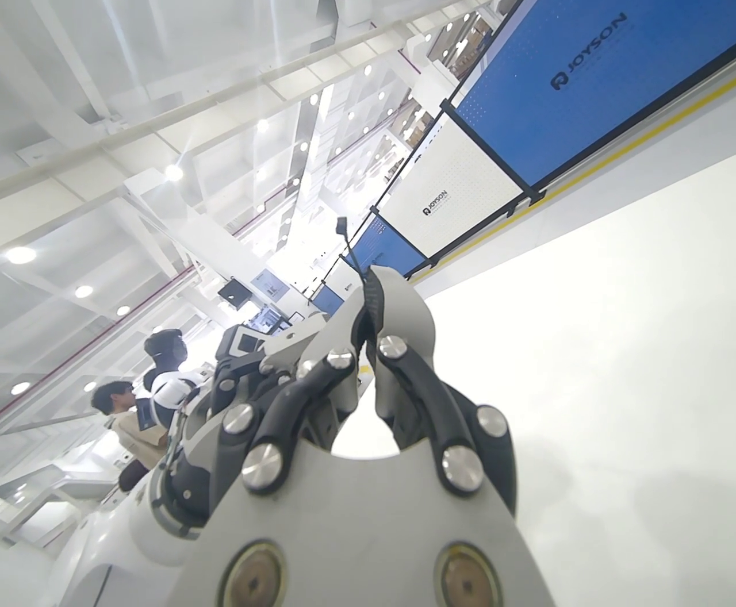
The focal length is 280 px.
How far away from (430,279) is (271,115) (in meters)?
6.001

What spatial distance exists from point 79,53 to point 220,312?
509.1cm

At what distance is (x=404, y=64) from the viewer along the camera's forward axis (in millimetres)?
8152

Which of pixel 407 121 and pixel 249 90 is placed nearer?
pixel 249 90

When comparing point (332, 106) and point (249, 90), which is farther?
point (332, 106)

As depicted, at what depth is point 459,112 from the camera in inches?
81.65

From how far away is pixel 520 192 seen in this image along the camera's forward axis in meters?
2.258

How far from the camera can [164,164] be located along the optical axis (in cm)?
497.4

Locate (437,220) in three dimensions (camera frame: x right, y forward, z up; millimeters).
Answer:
(729, 2876, 780)

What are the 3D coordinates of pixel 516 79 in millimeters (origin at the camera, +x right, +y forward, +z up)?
(989, 1773, 1448)

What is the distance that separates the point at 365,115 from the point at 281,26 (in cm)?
300.8

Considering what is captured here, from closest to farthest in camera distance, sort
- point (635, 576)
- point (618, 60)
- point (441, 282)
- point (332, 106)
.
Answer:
point (635, 576) → point (618, 60) → point (441, 282) → point (332, 106)

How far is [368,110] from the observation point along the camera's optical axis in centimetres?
821.3

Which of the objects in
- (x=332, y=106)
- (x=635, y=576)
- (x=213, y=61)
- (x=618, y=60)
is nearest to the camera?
(x=635, y=576)

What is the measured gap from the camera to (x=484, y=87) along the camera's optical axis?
1.894 m

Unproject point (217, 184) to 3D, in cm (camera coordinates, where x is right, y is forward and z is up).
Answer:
(-394.4, 653.9, 272.7)

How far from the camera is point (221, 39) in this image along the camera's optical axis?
17.111 feet

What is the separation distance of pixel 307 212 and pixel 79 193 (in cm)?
456.9

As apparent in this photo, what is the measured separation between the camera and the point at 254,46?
5.746 metres

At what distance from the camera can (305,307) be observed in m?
5.823

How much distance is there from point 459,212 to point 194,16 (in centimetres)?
623.9

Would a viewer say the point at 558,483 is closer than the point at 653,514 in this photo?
No

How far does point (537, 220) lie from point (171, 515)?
2297 millimetres
